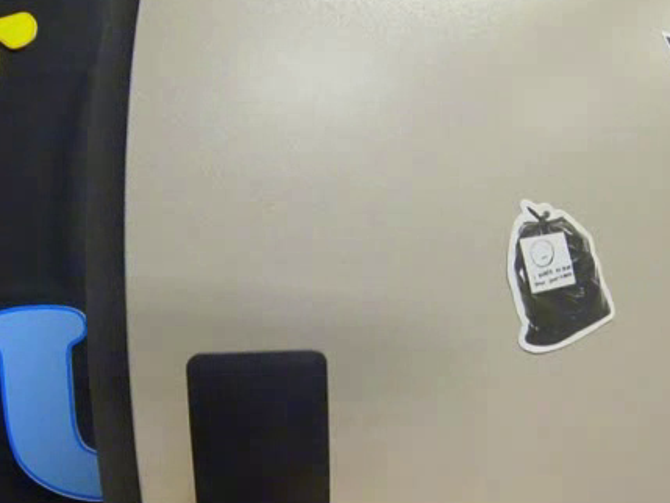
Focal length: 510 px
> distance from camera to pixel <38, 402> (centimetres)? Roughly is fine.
50cm
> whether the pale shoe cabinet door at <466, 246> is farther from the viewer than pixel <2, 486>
no
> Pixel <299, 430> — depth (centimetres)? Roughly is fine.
10cm
